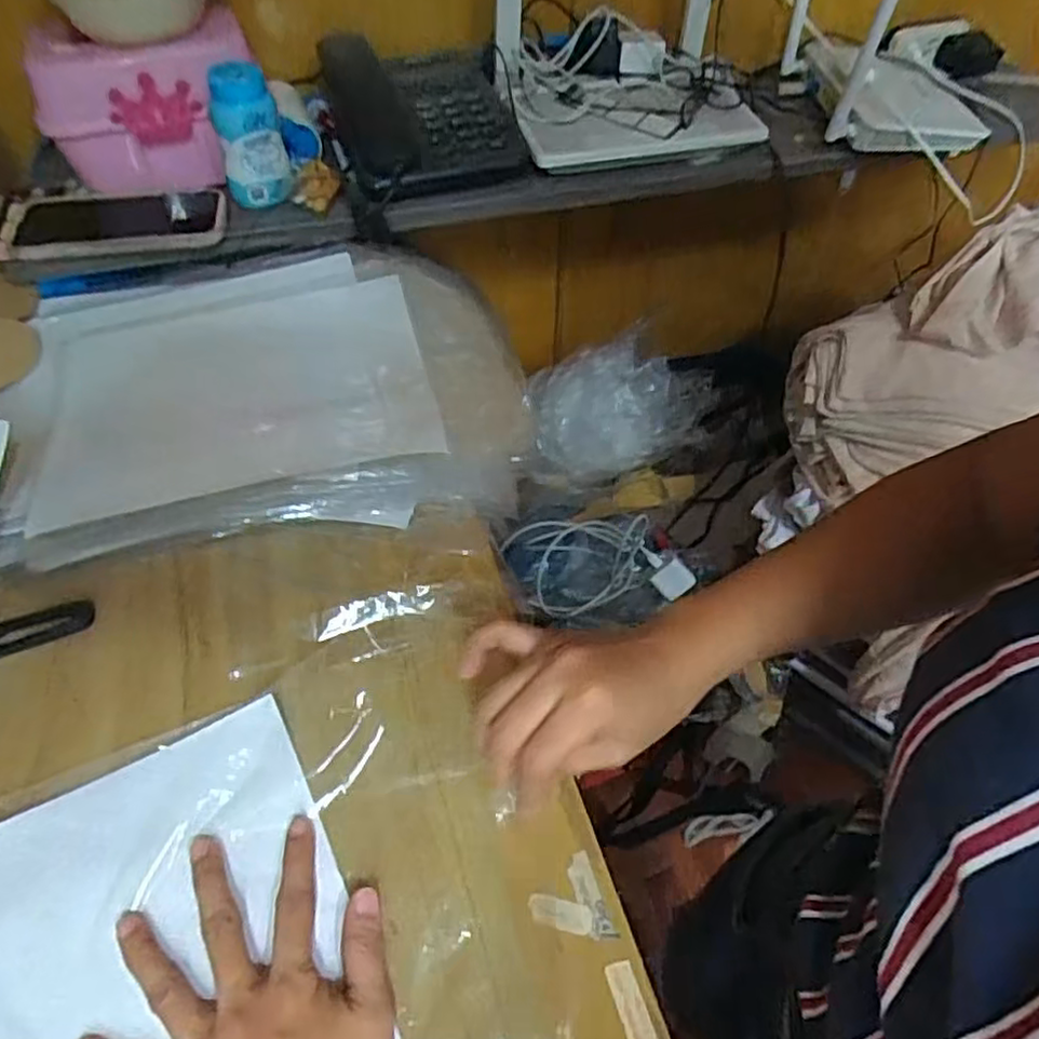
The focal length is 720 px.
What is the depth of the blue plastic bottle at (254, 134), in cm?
58.8
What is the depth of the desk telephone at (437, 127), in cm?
64.7
